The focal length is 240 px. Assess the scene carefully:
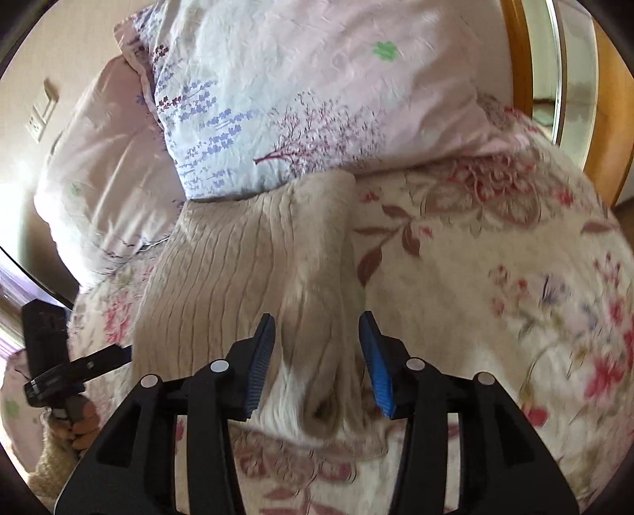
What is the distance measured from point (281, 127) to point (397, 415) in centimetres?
24.6

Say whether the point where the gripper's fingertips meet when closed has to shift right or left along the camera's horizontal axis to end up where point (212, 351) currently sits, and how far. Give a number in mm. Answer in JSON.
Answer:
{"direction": "left", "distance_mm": 74}

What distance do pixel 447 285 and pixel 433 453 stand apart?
5.71 inches

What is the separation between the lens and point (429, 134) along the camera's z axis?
200mm

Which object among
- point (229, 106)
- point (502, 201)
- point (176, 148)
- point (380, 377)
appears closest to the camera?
point (380, 377)

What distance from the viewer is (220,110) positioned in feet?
0.72

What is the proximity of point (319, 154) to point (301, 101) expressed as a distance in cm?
5.8

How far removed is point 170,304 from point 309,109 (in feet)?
0.74

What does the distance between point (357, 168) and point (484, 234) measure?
14.2 cm

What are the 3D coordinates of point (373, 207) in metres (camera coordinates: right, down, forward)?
(0.057, -0.051, 0.239)

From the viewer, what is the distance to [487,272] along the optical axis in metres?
0.16

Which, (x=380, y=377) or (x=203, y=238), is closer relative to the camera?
(x=380, y=377)

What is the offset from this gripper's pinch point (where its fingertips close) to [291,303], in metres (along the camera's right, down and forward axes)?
(-0.015, -0.011, 0.005)

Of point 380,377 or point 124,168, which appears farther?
point 124,168

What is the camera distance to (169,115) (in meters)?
0.24

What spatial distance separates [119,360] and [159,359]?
4.9 centimetres

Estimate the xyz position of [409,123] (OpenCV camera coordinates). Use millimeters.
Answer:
(88, -126, 194)

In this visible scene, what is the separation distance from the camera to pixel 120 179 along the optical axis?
28.2 cm

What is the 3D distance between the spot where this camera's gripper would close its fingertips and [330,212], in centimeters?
8.5

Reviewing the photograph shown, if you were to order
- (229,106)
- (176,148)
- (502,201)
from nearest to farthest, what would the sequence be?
1. (502,201)
2. (229,106)
3. (176,148)

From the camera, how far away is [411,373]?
72 mm

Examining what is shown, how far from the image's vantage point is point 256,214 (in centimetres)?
22.5

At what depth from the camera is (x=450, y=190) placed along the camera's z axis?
8.37 inches

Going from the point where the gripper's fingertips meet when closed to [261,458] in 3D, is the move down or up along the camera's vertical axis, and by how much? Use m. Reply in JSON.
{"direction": "down", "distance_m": 0.116}

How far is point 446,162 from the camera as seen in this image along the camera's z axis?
0.23m

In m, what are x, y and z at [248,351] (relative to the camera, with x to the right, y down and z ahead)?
(-0.027, 0.037, 0.090)

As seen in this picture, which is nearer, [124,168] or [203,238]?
[203,238]
